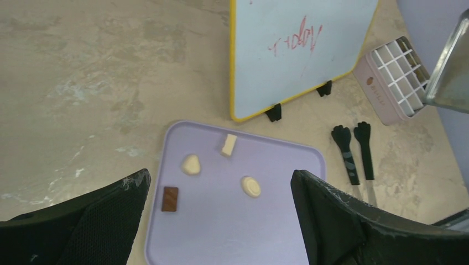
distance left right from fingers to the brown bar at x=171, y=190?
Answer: I'd say 87 millimeters left.
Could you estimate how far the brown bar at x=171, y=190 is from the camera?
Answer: That's 340 millimeters.
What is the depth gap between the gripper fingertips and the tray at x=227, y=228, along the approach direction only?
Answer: 60 millimeters.
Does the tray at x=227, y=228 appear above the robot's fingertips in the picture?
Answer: No.
